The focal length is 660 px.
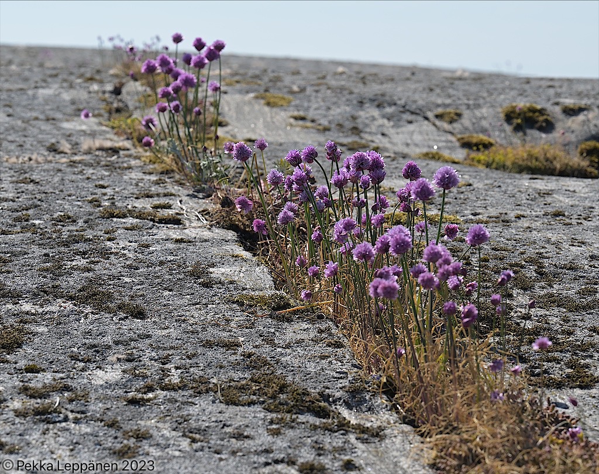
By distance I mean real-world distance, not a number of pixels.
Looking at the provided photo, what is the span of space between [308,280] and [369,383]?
1.11 metres

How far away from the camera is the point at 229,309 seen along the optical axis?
369cm

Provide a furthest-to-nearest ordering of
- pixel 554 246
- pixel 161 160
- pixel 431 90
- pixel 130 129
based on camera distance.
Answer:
pixel 431 90 → pixel 130 129 → pixel 161 160 → pixel 554 246

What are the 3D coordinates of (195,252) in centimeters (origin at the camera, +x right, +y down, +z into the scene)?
(-71, 11, 451)

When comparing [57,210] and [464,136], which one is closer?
[57,210]

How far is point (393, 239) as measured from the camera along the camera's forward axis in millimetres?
2852

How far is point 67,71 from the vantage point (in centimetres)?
1333

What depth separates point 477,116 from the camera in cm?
1040

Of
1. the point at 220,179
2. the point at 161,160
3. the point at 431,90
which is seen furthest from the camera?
the point at 431,90

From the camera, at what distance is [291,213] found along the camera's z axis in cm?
394

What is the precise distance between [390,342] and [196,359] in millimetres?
965

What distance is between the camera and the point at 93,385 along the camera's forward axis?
2.90 metres

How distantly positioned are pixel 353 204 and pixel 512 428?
5.75ft

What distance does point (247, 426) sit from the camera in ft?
8.75

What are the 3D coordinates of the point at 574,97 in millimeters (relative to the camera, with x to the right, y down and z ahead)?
(4520, -2296, 10922)

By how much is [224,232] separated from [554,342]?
254cm

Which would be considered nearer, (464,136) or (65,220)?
(65,220)

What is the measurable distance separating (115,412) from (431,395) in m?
1.32

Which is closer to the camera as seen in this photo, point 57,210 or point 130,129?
point 57,210

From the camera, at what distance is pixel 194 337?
335cm

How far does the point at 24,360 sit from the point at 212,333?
89cm

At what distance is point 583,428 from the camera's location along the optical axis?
2742 mm

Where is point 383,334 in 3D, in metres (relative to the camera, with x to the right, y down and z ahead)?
(0.38, 0.44, 3.03)
